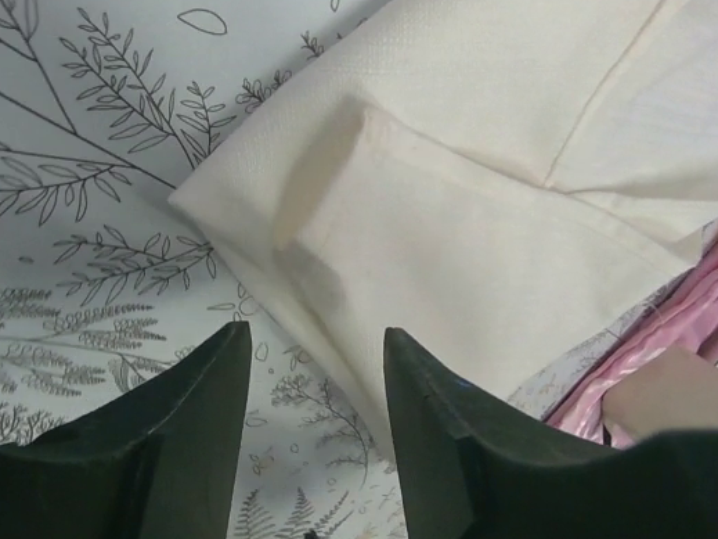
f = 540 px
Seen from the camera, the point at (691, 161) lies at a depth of 0.297 m.
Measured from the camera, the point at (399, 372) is 0.125 m away.
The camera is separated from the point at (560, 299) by 0.277 m.
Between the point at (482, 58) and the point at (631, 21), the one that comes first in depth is the point at (482, 58).
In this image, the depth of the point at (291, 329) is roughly 0.186 m.
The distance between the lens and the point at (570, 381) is 0.400 m.
